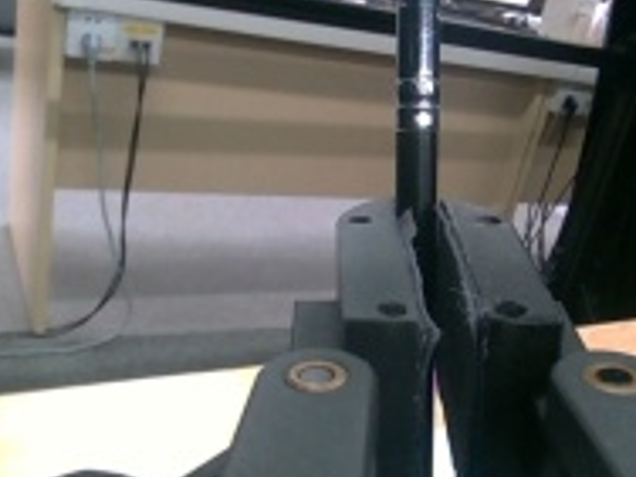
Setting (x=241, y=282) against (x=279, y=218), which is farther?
(x=279, y=218)

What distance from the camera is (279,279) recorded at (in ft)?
6.741

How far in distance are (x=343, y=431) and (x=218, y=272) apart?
1981 millimetres

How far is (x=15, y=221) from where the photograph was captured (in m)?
1.868

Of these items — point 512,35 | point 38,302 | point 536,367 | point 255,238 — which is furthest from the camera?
point 255,238

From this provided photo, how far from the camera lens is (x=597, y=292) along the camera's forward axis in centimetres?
156.1

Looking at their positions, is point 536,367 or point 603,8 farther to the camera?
point 603,8

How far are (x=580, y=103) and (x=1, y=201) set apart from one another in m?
1.660

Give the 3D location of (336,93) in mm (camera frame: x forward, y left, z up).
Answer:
(1684, -44, 330)

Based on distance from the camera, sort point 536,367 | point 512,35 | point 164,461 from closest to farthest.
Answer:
point 536,367 < point 164,461 < point 512,35

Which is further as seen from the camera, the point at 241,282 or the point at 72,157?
the point at 241,282

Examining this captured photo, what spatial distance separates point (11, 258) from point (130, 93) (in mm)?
685

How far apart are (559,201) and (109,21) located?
1.273 metres

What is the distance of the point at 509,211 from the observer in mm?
2018

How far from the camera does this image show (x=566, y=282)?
1.565 metres

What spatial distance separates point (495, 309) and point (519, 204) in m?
2.013

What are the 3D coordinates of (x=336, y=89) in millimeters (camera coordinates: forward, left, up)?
(1677, -43, 337)

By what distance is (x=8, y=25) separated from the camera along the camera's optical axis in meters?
3.456

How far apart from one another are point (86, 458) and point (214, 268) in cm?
169.3

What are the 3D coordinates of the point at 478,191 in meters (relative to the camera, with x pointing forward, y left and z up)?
(1.976, -0.435, 0.127)

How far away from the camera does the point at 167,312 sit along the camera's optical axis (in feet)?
5.872

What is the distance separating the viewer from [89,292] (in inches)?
70.65

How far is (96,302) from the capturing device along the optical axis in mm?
1762
